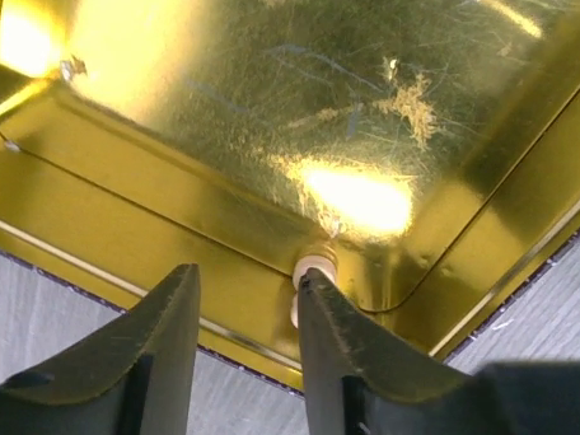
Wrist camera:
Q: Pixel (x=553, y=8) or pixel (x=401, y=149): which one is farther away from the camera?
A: pixel (x=401, y=149)
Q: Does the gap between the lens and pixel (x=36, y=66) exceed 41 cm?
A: No
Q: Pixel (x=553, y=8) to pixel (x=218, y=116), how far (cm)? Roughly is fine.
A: 10
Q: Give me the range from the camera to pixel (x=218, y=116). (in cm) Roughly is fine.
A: 18
